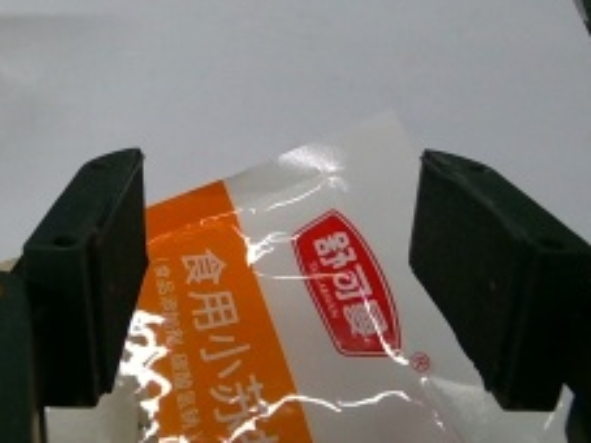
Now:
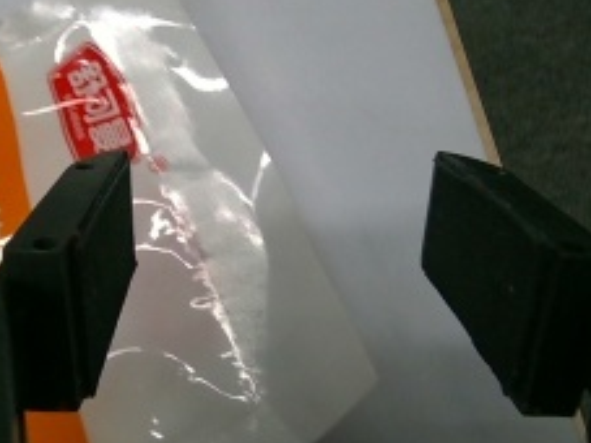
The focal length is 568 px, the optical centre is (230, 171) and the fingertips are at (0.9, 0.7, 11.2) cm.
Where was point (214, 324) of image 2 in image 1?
out of view
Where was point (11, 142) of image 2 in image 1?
[259, 305]
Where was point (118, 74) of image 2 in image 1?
[369, 251]
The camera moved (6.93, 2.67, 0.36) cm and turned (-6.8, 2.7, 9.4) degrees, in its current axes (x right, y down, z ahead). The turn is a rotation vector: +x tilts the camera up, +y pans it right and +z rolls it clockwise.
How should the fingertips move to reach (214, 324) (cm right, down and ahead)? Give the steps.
Match in image 1: out of view, so can't triangulate
Depth ≈ 13.2 cm
Right of the camera = (x - centre x) * depth / focal length = (214 - 230) * 13.2 / 568 = -0.4 cm
Down from the camera = (y - centre y) * depth / focal length = (324 - 171) * 13.2 / 568 = 3.6 cm
From the fingertips = (right, down, depth) - fingertips = (-0.4, 3.6, 13.2) - (0.9, 0.7, 11.2) = (-1.3, 2.9, 2.0) cm
If I closed now, would that point be between the fingertips? no
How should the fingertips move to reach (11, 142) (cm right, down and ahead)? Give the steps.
Match in image 1: (259, 305)
Lens distortion: small
Without the rotation = (259, 305) rotated by (6.8, -2.7, -9.4) degrees = (248, 231)
Parallax in x = 248 - 11 = 237 px
Pixels from centre = 248 - 230 = 18 px
Depth = (focal length * move right - pixels from centre * move ahead) / parallax = (568 * 6.93 - 18 * 0.36) / 237 = (3936.24 - 6.48) / 237 = 3929.76 / 237 = 16.6 cm
Right of the camera = (x - centre x) * depth / focal length = (11 - 230) * 16.6 / 568 = -6.4 cm
Down from the camera = (y - centre y) * depth / focal length = (142 - 171) * 16.6 / 568 = -0.8 cm
From the fingertips = (right, down, depth) - fingertips = (-6.4, -0.8, 16.6) - (0.9, 0.7, 11.2) = (-7.3, -1.5, 5.4) cm
If I closed now, would that point be between the fingertips? no
